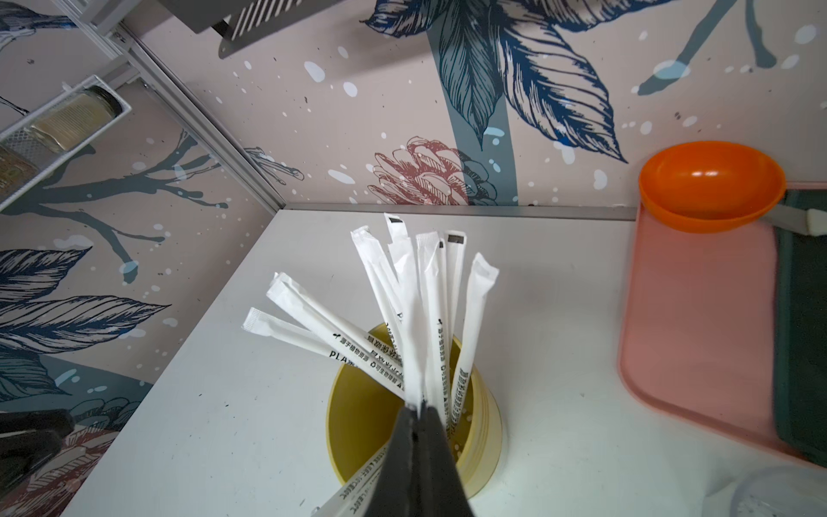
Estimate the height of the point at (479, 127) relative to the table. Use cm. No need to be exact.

roughly 11 cm

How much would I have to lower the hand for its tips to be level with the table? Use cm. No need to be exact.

roughly 25 cm

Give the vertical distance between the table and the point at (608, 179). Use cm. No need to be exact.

roughly 2 cm

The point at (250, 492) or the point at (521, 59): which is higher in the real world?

the point at (521, 59)

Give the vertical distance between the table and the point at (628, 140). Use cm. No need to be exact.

roughly 7 cm

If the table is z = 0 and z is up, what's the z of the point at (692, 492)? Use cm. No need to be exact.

roughly 0 cm

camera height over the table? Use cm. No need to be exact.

roughly 35 cm

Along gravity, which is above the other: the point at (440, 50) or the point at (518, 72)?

the point at (440, 50)

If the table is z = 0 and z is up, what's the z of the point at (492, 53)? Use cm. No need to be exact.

roughly 19 cm

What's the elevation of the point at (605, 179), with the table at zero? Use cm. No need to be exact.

roughly 2 cm

